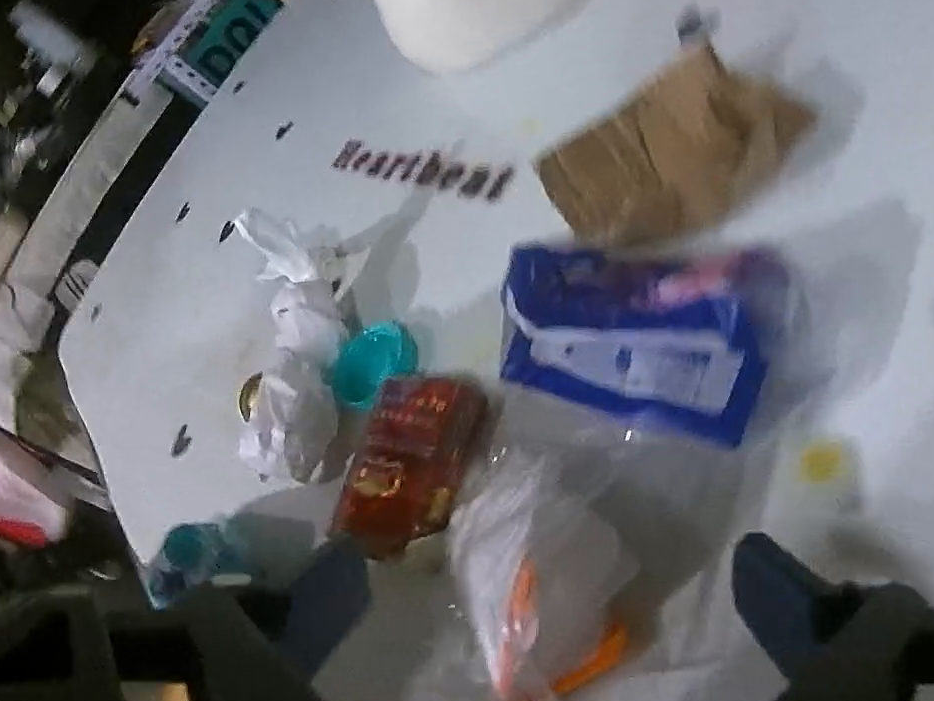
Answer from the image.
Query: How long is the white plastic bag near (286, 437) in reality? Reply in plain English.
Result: The longest measurement of the white plastic bag near (286, 437) is around 6.4 centimetres.
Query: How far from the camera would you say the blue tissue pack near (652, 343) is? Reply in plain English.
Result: Looking through the camera, the blue tissue pack near (652, 343) is about 23.8 centimetres away.
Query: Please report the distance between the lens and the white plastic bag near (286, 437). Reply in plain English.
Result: From where the picture was taken, the white plastic bag near (286, 437) is about 35.1 centimetres away.
